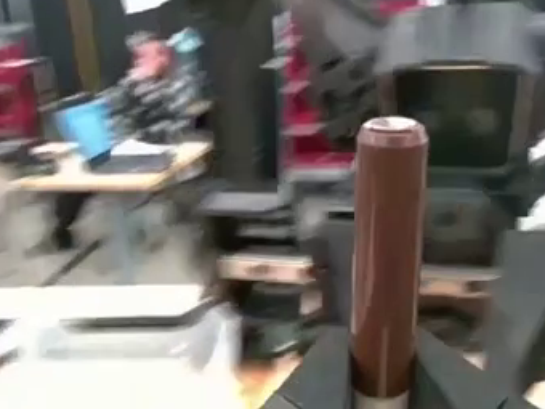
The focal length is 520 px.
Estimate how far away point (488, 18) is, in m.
0.17
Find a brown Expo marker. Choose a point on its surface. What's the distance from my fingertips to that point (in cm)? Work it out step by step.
Where the fingertips would meet: at (381, 357), depth ≈ 11.0 cm
Brown Expo marker: at (387, 278), depth ≈ 8.1 cm
Forward = object depth − fingertip depth = 8.1 − 11.0 = -2.9 cm
Right of the fingertips ≈ -0.2 cm
Down from the fingertips ≈ -1.7 cm
Distance = √(forward² + right² + down²) = √((-2.9)² + (-0.2)² + (-1.7)²) = 3.4 cm
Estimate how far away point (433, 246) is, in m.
0.19
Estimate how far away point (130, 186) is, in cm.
167.1
